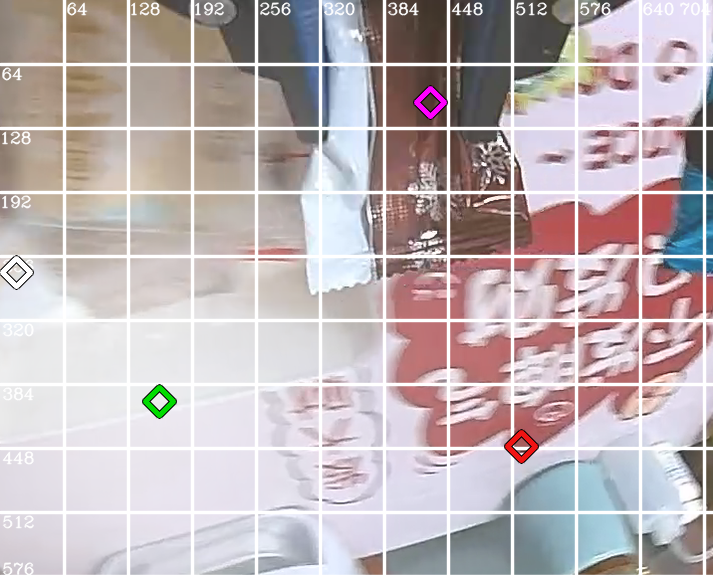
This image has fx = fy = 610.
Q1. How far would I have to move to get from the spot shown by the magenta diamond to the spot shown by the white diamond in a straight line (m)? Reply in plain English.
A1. approx 0.274 m

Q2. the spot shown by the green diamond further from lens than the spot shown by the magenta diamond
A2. yes

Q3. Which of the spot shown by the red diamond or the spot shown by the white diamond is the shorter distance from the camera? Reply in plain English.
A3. Should be the spot shown by the white diamond.

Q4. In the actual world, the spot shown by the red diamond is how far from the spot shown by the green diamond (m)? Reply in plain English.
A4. Roughly 0.391 m in a straight line.

